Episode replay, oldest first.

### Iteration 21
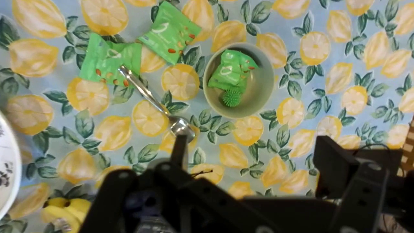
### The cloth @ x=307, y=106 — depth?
about 57.7cm

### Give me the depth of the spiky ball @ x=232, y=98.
about 48.4cm


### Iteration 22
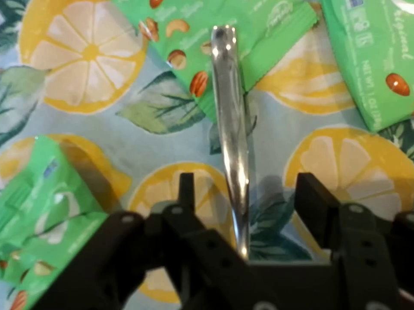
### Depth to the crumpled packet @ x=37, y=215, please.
about 14.0cm

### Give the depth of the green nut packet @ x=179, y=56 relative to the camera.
about 18.1cm

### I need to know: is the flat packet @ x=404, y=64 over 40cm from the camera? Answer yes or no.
no

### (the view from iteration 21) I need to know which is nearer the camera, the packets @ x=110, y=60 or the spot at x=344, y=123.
the packets @ x=110, y=60


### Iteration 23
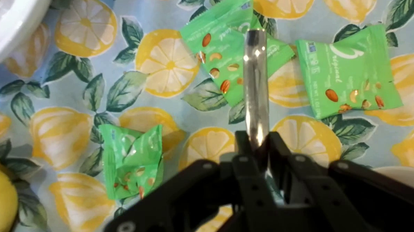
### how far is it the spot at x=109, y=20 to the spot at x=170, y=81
about 10.4cm


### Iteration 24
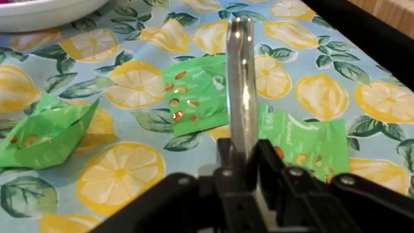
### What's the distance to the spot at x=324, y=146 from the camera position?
about 30.1cm

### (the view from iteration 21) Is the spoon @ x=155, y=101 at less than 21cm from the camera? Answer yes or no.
no


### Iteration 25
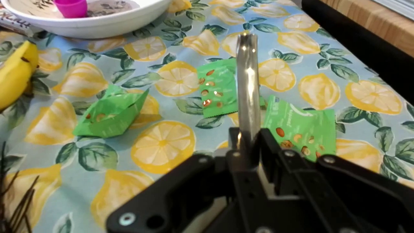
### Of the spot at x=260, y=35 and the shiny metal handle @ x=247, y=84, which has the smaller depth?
the shiny metal handle @ x=247, y=84

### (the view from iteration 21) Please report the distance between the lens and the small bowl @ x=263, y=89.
about 48.6cm

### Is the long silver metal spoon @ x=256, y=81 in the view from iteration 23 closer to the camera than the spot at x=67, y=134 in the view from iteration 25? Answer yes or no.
yes

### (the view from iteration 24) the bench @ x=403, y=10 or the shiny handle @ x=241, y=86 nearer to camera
the shiny handle

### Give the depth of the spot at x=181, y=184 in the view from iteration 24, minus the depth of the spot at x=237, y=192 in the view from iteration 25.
2.6cm

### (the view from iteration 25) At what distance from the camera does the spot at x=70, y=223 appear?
about 22.7cm

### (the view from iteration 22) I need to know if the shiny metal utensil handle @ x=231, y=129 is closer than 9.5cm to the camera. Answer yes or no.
no

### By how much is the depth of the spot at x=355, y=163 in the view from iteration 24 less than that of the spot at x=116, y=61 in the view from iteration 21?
12.7cm

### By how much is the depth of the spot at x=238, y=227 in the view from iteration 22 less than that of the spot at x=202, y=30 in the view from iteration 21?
30.6cm

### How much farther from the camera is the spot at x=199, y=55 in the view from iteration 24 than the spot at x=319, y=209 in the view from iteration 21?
32.8cm

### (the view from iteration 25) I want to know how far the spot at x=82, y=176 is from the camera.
about 26.7cm

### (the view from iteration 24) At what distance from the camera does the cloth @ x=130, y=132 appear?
about 31.1cm

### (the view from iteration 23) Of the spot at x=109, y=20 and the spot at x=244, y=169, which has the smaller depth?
the spot at x=244, y=169

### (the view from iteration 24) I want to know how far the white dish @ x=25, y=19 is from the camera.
about 36.1cm

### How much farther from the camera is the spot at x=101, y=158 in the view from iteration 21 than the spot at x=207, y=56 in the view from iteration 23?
21.6cm

